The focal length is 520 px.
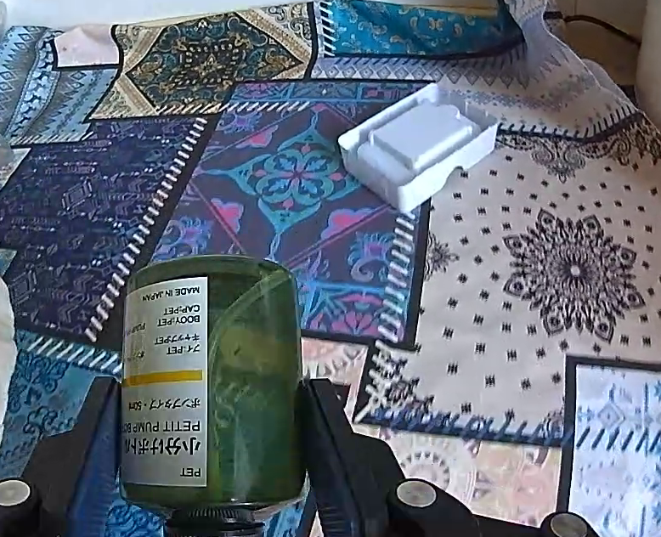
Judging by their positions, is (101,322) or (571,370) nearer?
(571,370)

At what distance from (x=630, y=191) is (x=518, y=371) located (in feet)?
0.61

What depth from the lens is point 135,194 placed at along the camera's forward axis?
422 millimetres

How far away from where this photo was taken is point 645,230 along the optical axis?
0.34 m

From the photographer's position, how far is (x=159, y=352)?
0.09 meters

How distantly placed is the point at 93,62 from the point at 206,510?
617mm

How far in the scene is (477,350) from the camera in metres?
0.30

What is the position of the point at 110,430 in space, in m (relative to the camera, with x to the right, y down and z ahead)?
(-0.041, 0.032, 0.090)

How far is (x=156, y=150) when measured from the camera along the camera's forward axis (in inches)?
17.90

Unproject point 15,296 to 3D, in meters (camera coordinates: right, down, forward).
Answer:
(-0.250, 0.024, 0.365)

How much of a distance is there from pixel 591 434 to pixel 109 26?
615 millimetres

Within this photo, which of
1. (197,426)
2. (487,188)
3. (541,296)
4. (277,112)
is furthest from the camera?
(277,112)

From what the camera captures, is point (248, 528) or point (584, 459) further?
point (584, 459)

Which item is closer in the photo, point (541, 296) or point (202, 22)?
point (541, 296)

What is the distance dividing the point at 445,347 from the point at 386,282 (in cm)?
6.0

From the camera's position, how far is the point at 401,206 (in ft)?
1.21

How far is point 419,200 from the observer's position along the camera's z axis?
1.226 feet

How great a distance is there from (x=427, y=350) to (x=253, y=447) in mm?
228

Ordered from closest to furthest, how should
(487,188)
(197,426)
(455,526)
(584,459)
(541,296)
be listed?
1. (455,526)
2. (197,426)
3. (584,459)
4. (541,296)
5. (487,188)

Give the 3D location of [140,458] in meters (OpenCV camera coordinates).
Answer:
(-0.035, 0.036, 0.090)

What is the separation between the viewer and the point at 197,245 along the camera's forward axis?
1.234 feet

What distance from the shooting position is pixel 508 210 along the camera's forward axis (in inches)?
14.34

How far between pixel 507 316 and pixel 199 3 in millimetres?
456
